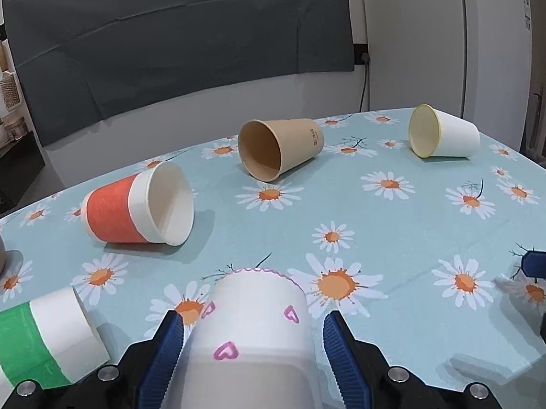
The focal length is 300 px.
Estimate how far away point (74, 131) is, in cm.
78.6
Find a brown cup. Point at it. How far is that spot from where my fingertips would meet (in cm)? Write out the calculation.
Where the fingertips would meet: at (251, 319), depth ~ 13.1 cm
Brown cup: at (281, 149), depth ~ 28.3 cm
Forward = object depth - fingertip depth = 28.3 - 13.1 = 15.2 cm
Right of the fingertips ~ 3.0 cm
Down from the fingertips ~ -12.8 cm
Distance = sqrt(forward**2 + right**2 + down**2) = sqrt(15.2**2 + 3.0**2 + (-12.8)**2) = 20.1 cm
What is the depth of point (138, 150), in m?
0.90
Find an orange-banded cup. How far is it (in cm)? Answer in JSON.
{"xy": [138, 216], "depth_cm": 21.2}
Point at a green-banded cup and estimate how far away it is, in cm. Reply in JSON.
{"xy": [28, 352], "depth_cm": 11.5}
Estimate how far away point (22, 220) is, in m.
0.35
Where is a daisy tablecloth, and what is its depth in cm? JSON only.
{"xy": [396, 228], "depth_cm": 23.5}
